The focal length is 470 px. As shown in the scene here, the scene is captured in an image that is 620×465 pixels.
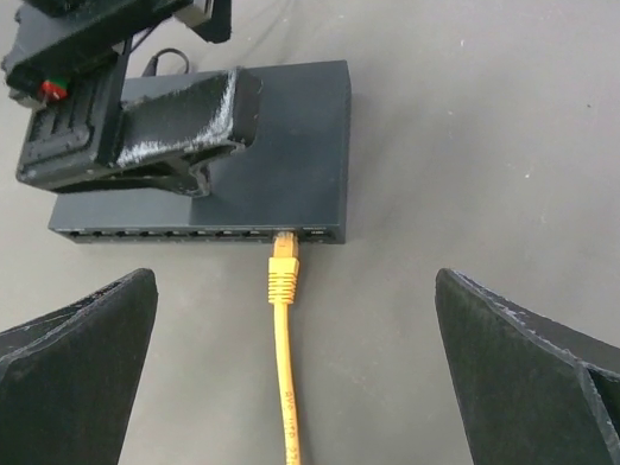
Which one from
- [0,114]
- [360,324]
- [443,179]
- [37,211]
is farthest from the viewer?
[0,114]

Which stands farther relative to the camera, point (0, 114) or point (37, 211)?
point (0, 114)

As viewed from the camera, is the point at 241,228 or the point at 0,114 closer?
the point at 241,228

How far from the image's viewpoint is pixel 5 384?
73 mm

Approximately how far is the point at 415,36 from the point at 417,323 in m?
0.179

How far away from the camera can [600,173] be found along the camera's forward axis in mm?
228

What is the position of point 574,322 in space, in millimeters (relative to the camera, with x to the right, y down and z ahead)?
(115, 39, 203)

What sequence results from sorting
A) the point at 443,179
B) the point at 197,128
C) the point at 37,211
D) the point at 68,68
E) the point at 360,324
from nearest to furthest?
the point at 197,128
the point at 68,68
the point at 360,324
the point at 443,179
the point at 37,211

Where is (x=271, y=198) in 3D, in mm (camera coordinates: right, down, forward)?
(-19, -17, 228)

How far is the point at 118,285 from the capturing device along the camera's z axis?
0.122 metres

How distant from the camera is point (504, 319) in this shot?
4.02 inches

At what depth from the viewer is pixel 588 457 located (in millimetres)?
72

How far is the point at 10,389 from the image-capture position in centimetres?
7.4

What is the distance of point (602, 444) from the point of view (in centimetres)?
6.9

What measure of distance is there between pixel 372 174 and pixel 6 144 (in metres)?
0.253

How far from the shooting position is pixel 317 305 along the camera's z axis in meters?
0.228

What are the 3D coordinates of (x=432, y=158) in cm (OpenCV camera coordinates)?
(6.6, -4.0, 24.9)

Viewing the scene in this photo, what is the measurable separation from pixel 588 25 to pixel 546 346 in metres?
0.256

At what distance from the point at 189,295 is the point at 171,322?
0.62 inches

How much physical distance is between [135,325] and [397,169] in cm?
16.5

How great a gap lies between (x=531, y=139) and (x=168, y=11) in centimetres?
19.7

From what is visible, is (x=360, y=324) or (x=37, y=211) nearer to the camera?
(x=360, y=324)

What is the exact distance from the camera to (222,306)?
237 millimetres
